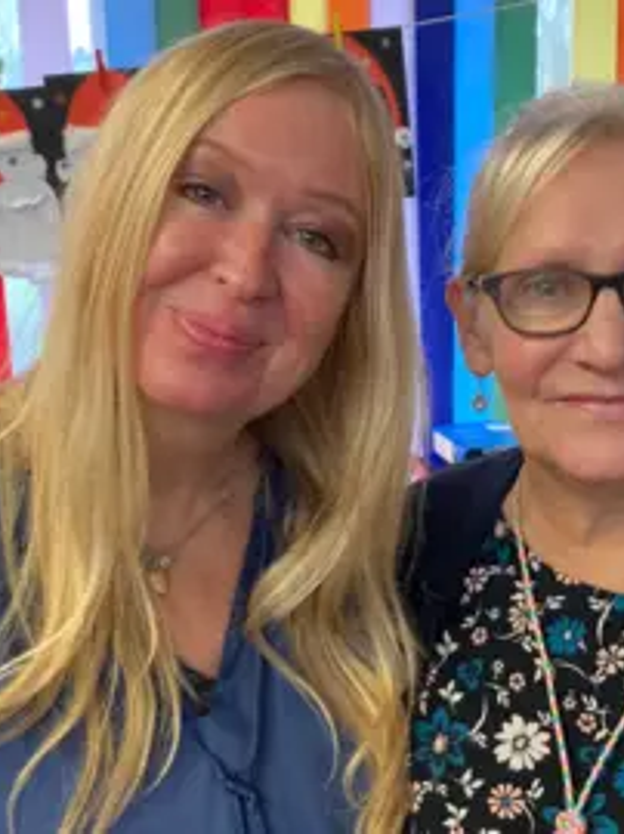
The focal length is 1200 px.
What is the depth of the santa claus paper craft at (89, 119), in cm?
226.8
